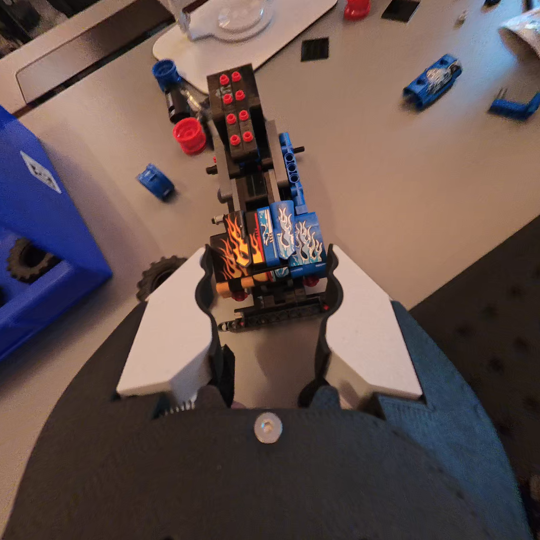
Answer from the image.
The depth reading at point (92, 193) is 25.9 cm.
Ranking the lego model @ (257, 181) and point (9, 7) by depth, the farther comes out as point (9, 7).
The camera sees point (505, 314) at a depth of 14.4 cm.
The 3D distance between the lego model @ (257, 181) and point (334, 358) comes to 12.6 cm.
